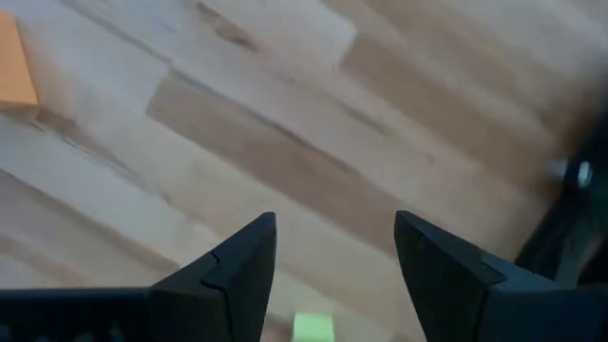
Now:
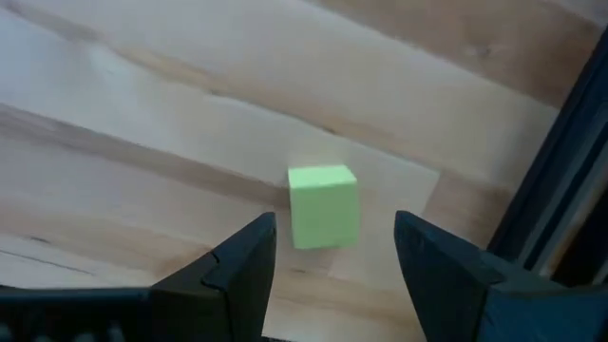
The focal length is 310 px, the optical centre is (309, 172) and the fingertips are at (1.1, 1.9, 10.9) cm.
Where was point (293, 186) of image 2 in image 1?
[295, 330]
